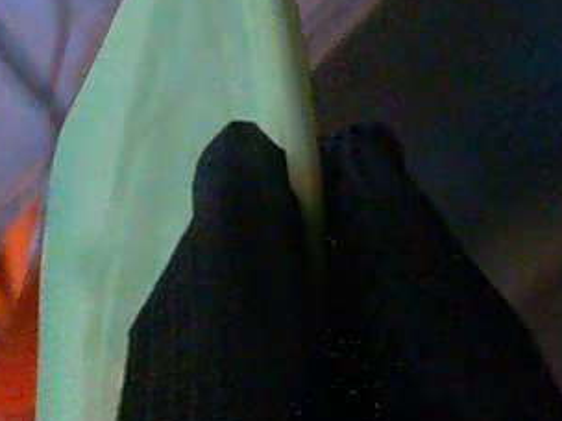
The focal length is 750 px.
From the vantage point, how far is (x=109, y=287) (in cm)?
21.2

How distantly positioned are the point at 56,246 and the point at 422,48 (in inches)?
8.05

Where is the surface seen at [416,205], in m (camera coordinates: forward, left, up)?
(0.077, -0.014, 0.001)

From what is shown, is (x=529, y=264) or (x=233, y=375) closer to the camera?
(x=233, y=375)

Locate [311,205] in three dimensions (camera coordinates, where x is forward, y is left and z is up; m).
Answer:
(0.083, -0.003, 0.001)

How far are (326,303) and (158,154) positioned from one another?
0.124 metres

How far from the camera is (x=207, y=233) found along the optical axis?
7.3 cm

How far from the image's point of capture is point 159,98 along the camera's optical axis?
192 mm

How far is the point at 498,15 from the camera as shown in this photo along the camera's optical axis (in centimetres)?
34.4

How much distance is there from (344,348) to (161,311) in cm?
1.7

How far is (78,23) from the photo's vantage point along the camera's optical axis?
0.494 metres

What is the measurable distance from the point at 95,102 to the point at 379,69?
0.179 metres

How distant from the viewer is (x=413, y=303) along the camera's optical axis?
67 mm

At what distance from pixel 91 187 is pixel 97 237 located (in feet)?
0.065

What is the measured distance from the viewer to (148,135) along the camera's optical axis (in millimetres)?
198

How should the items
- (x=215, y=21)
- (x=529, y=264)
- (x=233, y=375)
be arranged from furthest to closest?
(x=529, y=264)
(x=215, y=21)
(x=233, y=375)

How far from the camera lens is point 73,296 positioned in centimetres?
23.6

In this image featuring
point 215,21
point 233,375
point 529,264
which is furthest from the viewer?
point 529,264

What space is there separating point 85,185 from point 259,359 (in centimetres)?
19.2

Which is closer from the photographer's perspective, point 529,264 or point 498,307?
point 498,307

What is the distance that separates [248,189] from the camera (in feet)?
0.258

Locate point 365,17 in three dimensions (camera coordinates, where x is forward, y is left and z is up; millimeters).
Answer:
(359, -42, 95)
